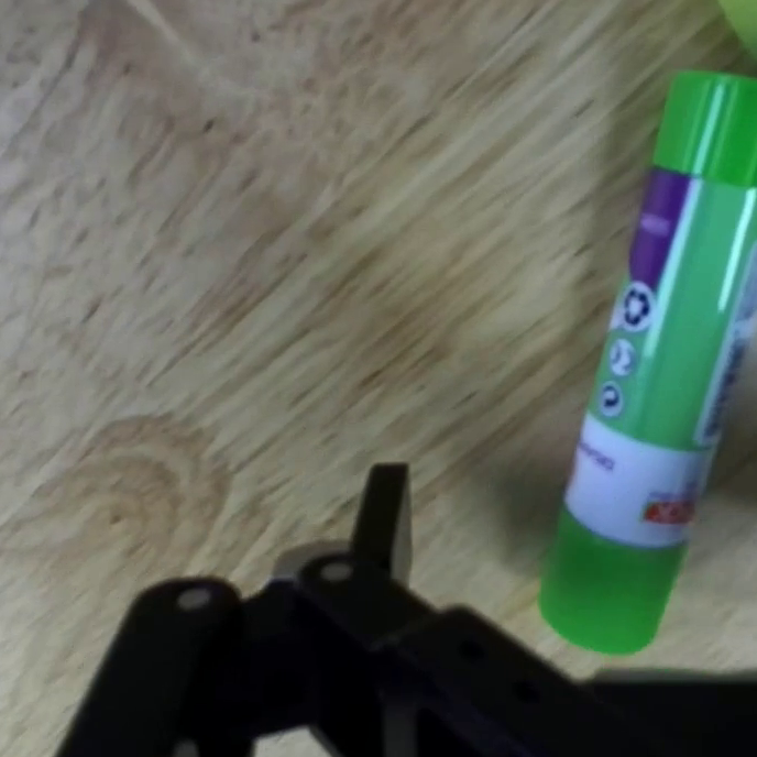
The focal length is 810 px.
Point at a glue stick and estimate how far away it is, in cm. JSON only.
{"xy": [742, 124], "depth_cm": 12.4}
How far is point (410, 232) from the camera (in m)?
0.153
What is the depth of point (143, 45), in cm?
13.9
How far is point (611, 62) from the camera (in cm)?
14.4
